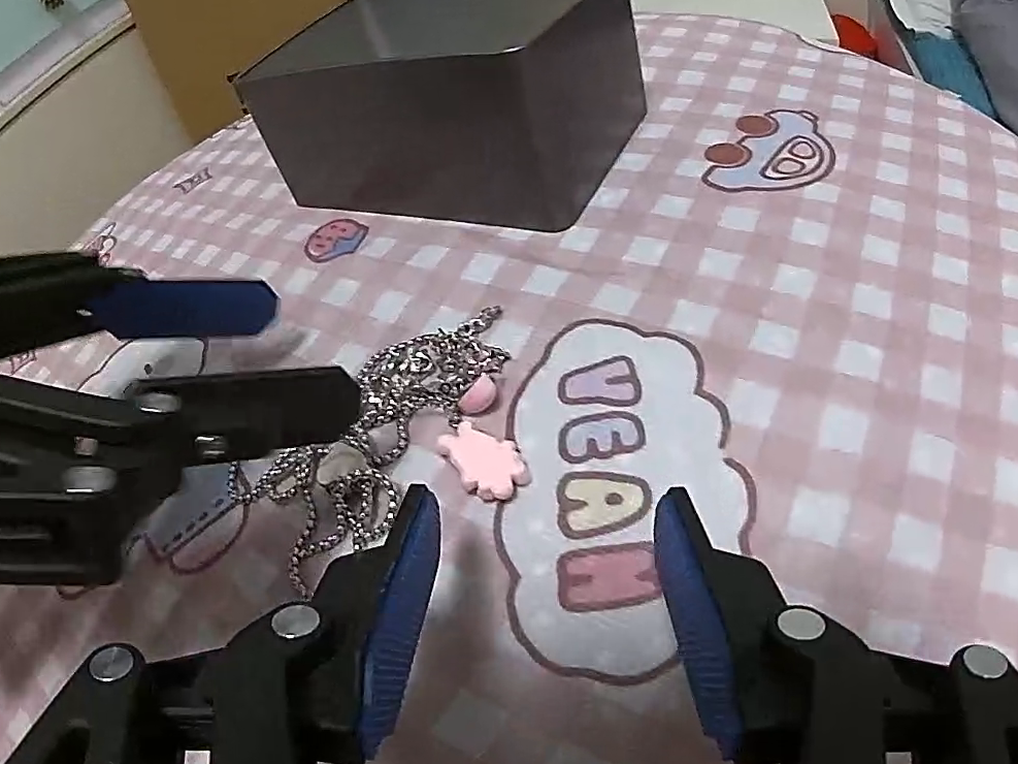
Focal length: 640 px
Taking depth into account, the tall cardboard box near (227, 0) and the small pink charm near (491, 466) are 91.1 centimeters apart.
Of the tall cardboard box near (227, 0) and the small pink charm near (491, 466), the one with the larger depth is the tall cardboard box.
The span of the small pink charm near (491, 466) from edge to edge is 1.5 centimeters.
